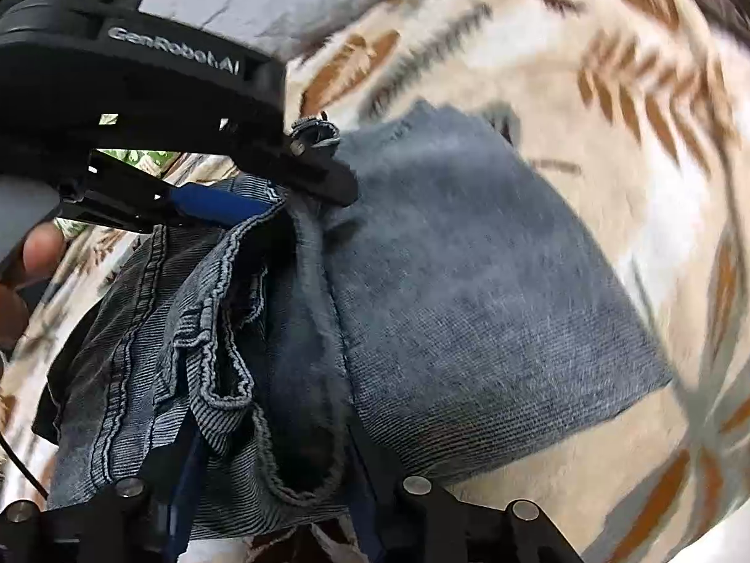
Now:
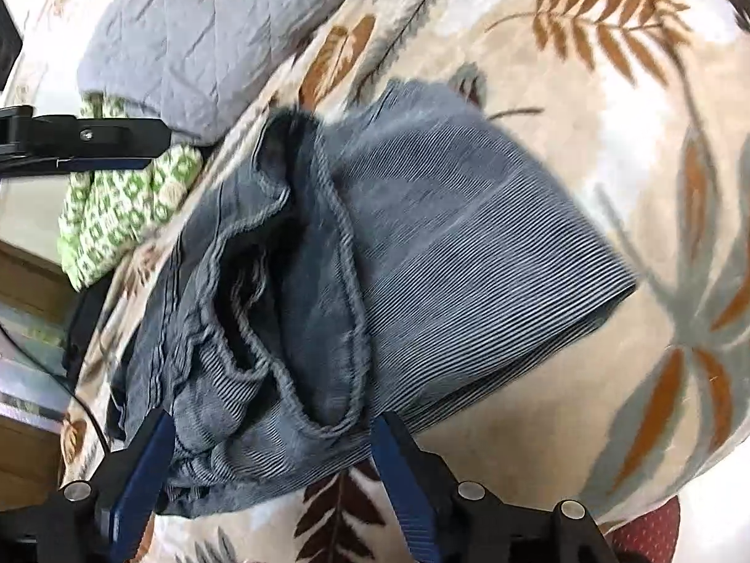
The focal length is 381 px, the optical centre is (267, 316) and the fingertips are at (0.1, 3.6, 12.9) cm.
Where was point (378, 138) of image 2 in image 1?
[401, 159]
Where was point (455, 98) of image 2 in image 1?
[495, 135]
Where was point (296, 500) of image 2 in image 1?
[243, 545]
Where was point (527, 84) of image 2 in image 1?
[565, 138]
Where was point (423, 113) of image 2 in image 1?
[458, 143]
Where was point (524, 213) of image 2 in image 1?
[564, 278]
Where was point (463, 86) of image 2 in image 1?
[494, 124]
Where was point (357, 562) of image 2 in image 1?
out of view
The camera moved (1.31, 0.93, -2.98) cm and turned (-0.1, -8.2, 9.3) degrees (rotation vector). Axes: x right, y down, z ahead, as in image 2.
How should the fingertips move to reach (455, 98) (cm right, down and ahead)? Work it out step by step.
Match in image 1: (495, 135)
Lens distortion: large, but it mostly cancels out here
Without the rotation = (495, 135) rotated by (0.1, 8.2, -9.3) degrees = (539, 74)
Disparity in x = 539 - 455 = 84 px
Pixels from centre = 539 - 267 = 272 px
Depth = (focal length · move right - pixels from centre · move ahead) / disparity = (381 · 1.31 - 272 · (-2.98)) / 84 = (499.11 - (-810.56)) / 84 = 1309.67 / 84 = 15.6 cm
Right of the camera ≈ 9.7 cm
Down from the camera ≈ -11.2 cm
Offset = (right, down, depth) - fingertips = (9.7, -11.2, 15.6) - (0.1, 3.6, 12.9) = (9.6, -14.8, 2.7) cm
If I closed now, would that point be between the fingertips? no
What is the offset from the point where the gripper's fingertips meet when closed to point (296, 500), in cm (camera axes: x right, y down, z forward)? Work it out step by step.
Match in image 1: (243, 545)
Lens distortion: too large to triangulate
Estimated depth ≈ 18.9 cm
Right of the camera ≈ 1.6 cm
Down from the camera ≈ 10.0 cm
Offset = (right, down, depth) - fingertips = (1.6, 10.0, 18.9) - (0.1, 3.6, 12.9) = (1.5, 6.4, 6.0) cm
If I closed now, would that point be between the fingertips? no
